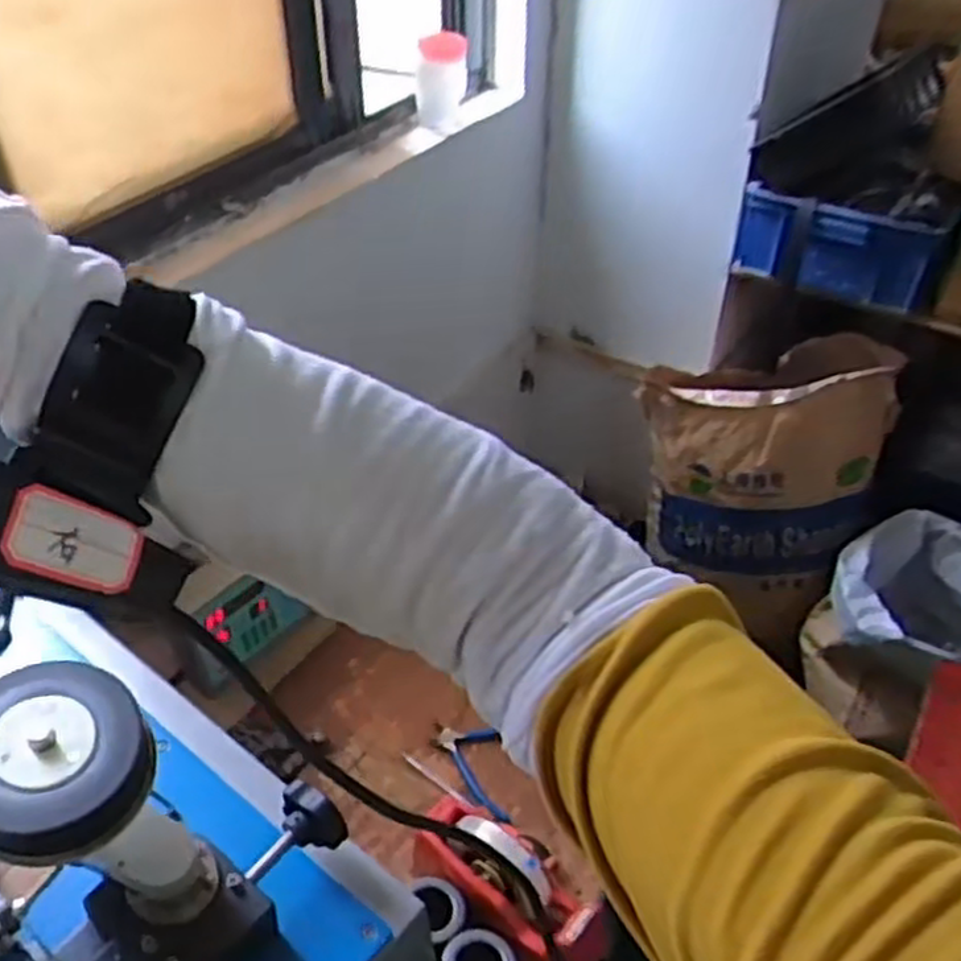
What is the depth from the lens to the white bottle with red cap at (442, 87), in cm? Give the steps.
Edges: (442, 30), (440, 133)
True size parallel to the image plane ~ 16.5 cm
Size in pixels = sqrt((442 - 440)**2 + (133 - 30)**2) = 103 px
Focal length ~ 930 px
Depth = focal length * true size / size in pixels = 930 * 16.5 / 103 = 149.0 cm
